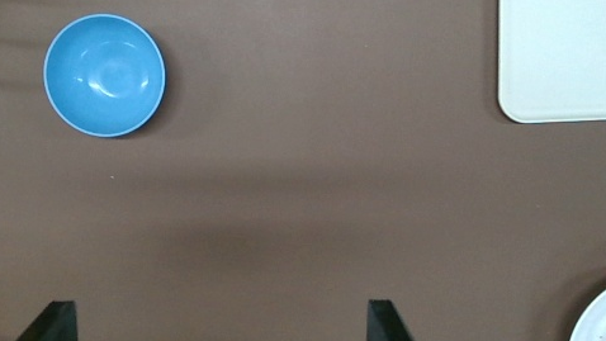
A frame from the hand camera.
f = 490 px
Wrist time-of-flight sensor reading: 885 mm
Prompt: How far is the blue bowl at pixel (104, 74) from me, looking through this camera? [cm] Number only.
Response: 57.9

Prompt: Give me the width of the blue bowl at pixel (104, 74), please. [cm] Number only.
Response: 13.7

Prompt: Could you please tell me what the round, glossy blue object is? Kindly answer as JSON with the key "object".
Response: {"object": "bowl"}

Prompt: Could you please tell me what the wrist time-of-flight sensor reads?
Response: It reads 885 mm.

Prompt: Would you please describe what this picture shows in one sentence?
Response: The picture shows a brown surface with a blue bowl at the upper left, part of a white rounded-corner object at the upper right, part of a round white object at the lower right, and two dark gripper fingers at the bottom edge.

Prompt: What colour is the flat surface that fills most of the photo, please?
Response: The surface is brown.

